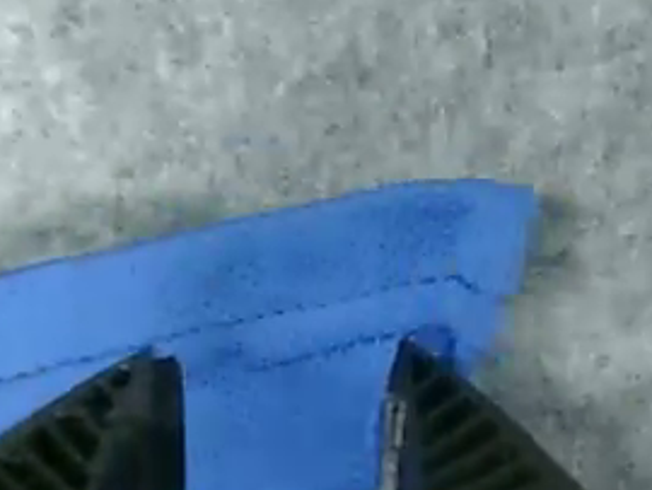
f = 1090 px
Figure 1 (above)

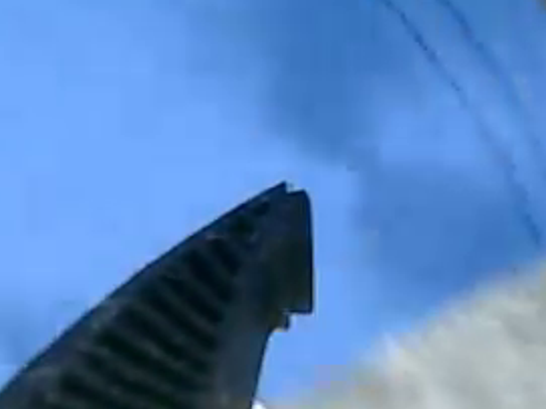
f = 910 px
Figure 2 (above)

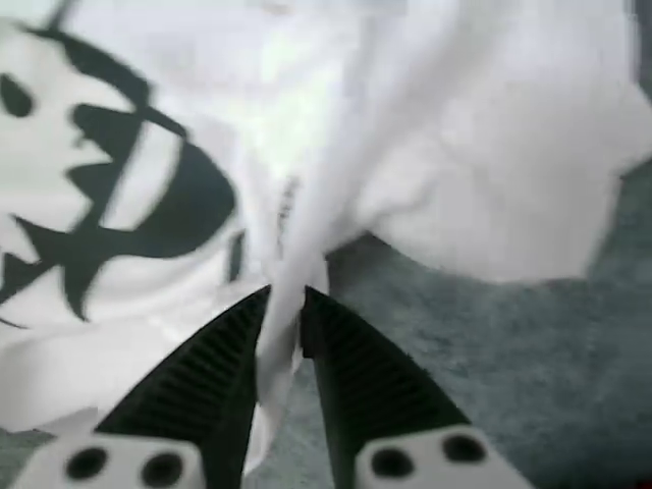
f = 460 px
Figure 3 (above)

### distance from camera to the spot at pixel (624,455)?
205 mm

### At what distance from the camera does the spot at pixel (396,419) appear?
85 mm

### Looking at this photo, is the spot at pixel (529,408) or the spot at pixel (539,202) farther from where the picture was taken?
the spot at pixel (529,408)

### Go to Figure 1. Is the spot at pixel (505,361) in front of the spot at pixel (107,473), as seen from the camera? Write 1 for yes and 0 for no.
0

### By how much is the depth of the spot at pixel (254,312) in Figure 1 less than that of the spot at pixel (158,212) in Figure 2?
27 mm

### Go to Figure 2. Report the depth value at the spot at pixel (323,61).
140 mm

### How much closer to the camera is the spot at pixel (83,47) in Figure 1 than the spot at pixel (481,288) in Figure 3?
30 mm

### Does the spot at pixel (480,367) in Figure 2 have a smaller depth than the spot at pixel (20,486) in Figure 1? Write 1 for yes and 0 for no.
0

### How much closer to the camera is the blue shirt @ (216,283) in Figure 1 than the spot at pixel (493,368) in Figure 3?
46 mm

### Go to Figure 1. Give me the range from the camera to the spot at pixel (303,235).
132 mm

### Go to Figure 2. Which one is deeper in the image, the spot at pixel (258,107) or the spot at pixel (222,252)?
the spot at pixel (258,107)

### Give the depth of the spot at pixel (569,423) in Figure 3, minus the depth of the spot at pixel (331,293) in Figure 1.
62 mm

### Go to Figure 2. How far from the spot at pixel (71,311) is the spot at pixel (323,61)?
69 mm

